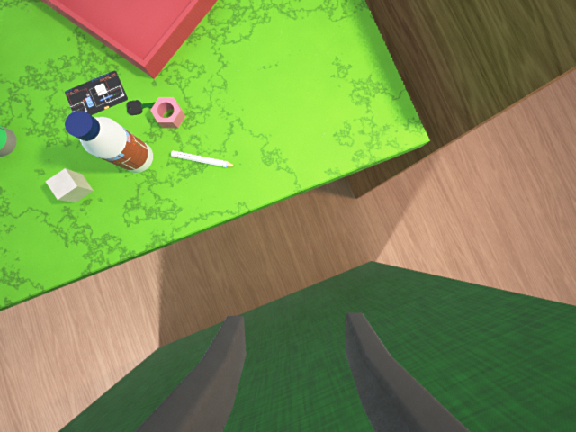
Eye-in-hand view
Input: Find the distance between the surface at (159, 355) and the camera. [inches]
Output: 34.0
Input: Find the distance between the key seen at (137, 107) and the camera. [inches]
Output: 16.4
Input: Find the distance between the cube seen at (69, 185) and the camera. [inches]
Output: 14.7
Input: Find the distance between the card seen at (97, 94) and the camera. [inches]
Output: 16.5
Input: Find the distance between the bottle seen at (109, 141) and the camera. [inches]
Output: 12.6
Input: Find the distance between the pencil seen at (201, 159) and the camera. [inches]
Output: 15.9
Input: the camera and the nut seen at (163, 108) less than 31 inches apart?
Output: yes
